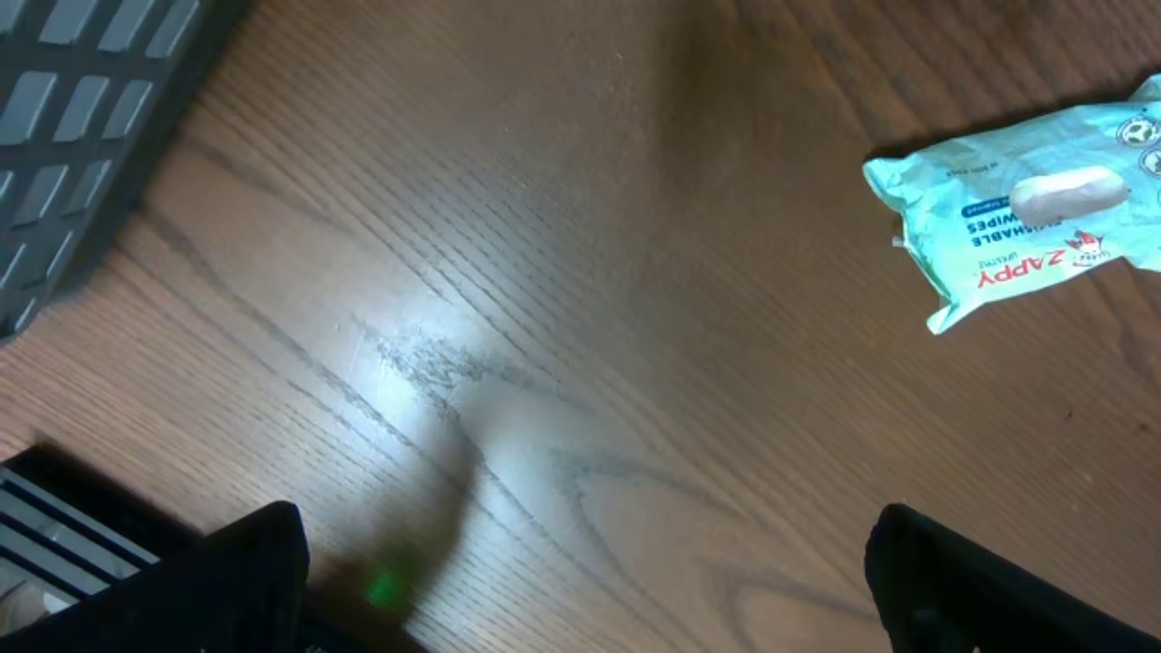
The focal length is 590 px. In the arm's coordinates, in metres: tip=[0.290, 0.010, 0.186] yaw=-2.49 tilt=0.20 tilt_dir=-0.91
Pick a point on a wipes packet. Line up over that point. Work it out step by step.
Wipes packet: pixel (1025, 200)
Going straight down, the gripper lands at: (583, 294)
Offset right in the image ~ 0.180 m
Offset up in the image ~ 0.049 m
Image right, in the arm's axes = (cos(yaw), sin(yaw)) = (cos(-2.49), sin(-2.49)) = (-0.795, -0.606)
Image up, in the arm's axes = (-sin(yaw), cos(yaw)) = (0.606, -0.795)
Move = offset right * image right + offset up * image up = 0.180 * (-0.795, -0.606) + 0.049 * (0.606, -0.795) = (-0.113, -0.148) m
New position = tip + move = (0.290, 0.010) + (-0.113, -0.148) = (0.177, -0.138) m
Length of the move = sqrt((-0.113)**2 + (-0.148)**2) = 0.186 m
Lined up before moving (within 0.02 m)? 0.186 >= 0.02, so no
